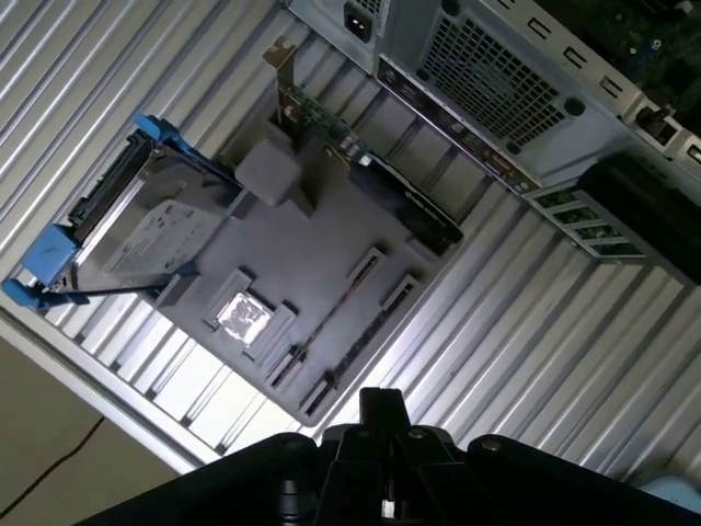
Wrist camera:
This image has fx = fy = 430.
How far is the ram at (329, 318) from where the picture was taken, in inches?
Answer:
15 inches
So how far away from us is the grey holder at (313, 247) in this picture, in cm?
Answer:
37 centimeters
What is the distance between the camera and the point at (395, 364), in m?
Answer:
0.38 meters
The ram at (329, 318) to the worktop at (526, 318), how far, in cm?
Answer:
17 centimeters
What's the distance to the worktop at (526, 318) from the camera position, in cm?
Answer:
38 centimeters
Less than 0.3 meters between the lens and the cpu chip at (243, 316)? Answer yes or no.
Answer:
No
